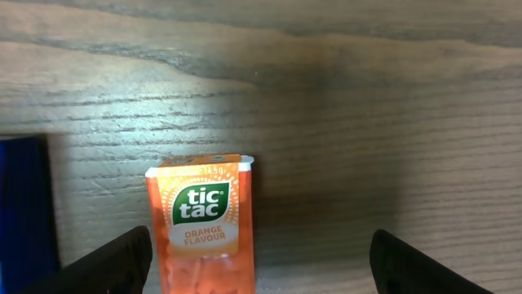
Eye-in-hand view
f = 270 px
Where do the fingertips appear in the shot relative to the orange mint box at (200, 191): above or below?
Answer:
below
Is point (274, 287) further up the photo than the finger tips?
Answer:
no
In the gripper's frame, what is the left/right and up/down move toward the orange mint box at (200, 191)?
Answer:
20 millimetres to the left / 20 millimetres up
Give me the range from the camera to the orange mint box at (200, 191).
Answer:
~93 millimetres
